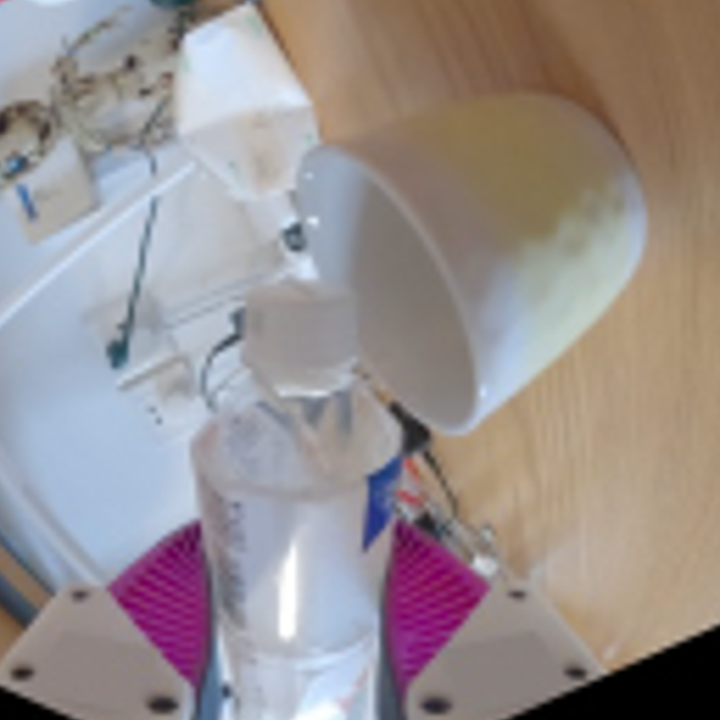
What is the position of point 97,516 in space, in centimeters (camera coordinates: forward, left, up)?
(59.8, 36.4, -23.2)

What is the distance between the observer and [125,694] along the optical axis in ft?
0.201

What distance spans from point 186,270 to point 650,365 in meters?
0.512

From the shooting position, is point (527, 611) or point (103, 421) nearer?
point (527, 611)

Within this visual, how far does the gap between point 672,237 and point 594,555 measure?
251 millimetres

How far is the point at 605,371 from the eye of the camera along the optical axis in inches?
8.59

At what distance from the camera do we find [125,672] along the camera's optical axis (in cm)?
6.7

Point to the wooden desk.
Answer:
[700, 36]

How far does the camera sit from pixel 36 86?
40.3 centimetres

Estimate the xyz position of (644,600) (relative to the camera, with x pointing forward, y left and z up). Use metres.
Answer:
(0.271, -0.212, -0.175)

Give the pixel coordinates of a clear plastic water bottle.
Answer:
[293,538]

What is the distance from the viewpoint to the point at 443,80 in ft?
0.668

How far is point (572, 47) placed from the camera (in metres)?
0.136

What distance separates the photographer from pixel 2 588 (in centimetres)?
43.0

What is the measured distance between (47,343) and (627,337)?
0.585 meters

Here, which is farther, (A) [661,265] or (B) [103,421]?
(B) [103,421]

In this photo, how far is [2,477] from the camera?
1.346ft

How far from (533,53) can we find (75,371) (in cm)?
58.0

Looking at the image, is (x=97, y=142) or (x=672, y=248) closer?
(x=672, y=248)
